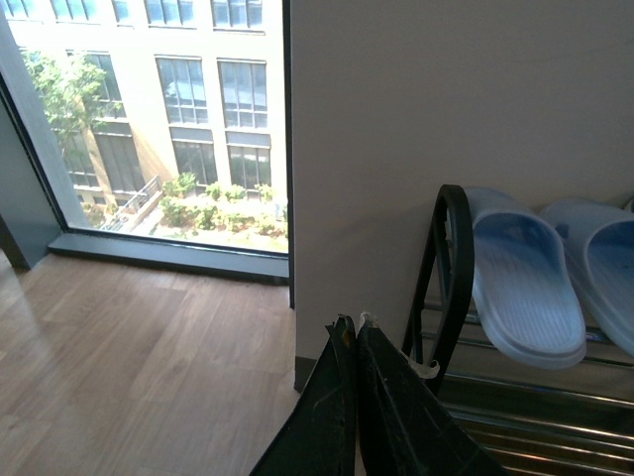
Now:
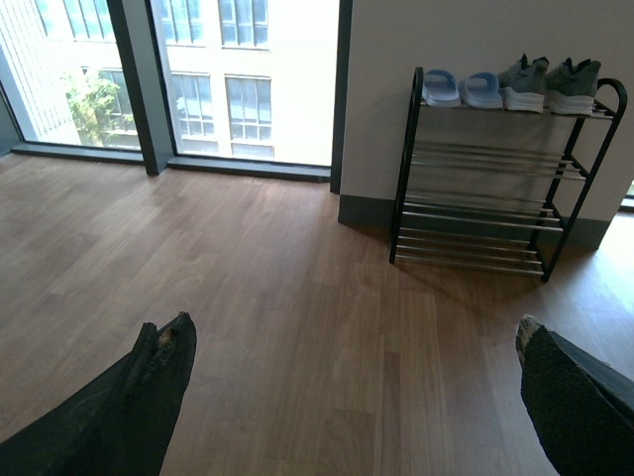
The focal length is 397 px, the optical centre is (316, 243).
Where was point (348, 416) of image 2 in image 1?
hidden
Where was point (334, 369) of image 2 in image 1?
hidden
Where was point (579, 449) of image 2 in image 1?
on the gripper
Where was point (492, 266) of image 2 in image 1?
hidden
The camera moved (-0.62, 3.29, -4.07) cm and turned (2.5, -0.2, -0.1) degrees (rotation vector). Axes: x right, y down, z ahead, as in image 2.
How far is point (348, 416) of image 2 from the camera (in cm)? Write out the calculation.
Same point in image 1: hidden, so can't triangulate
Depth by eye: about 80.7 cm
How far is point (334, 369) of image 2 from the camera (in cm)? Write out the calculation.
Same point in image 1: hidden, so can't triangulate
Depth by eye: about 90.5 cm
